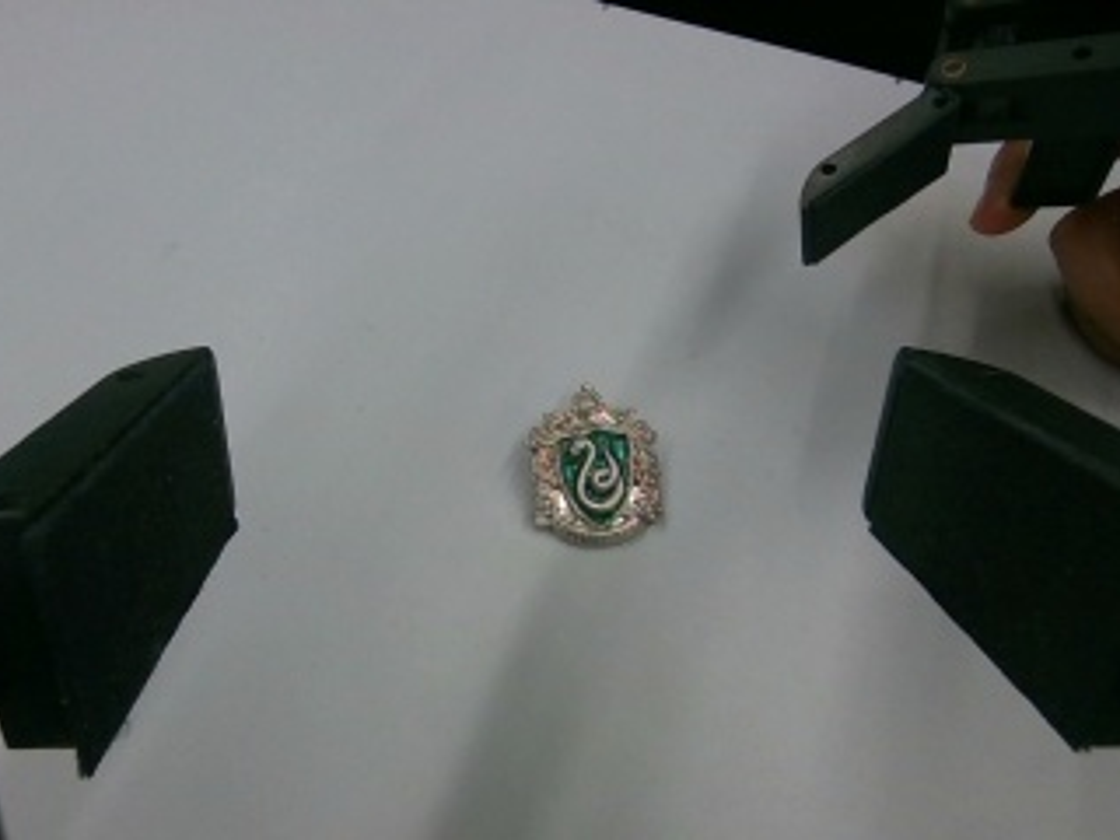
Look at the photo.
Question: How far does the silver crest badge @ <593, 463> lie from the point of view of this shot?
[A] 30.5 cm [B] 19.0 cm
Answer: [B]

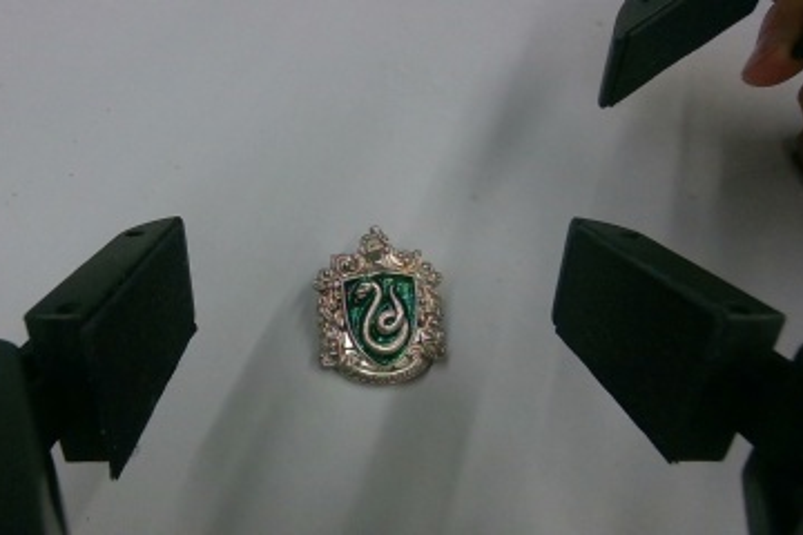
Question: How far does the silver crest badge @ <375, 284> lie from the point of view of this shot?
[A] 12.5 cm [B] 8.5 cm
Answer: [A]

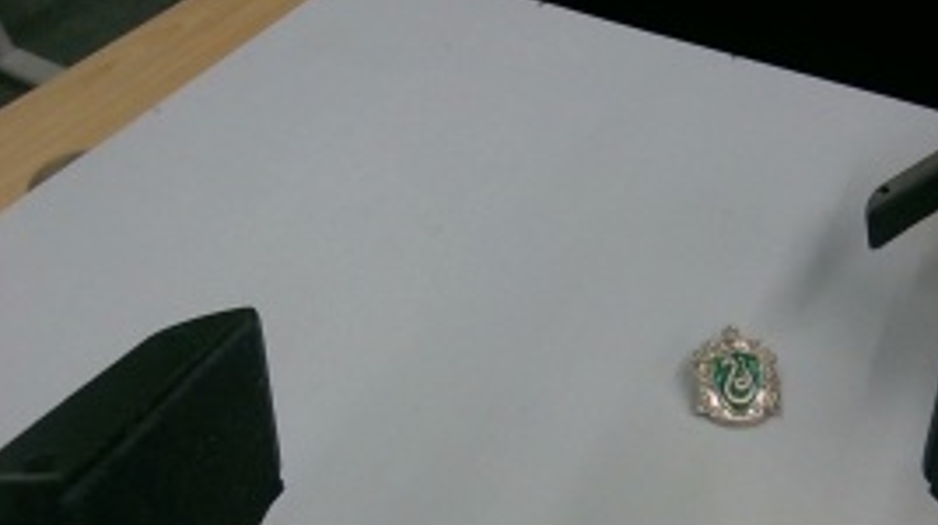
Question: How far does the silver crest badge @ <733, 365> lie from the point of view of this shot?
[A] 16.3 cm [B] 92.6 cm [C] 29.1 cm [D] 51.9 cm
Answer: [C]

